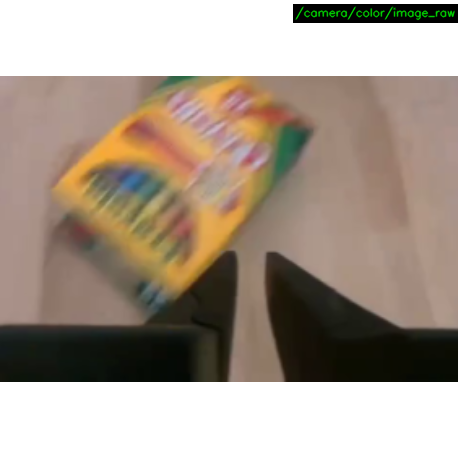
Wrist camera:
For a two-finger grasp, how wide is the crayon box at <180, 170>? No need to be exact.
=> ~73 mm
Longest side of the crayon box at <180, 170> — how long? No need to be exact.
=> ~118 mm
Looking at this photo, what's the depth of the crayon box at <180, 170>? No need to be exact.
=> ~137 mm
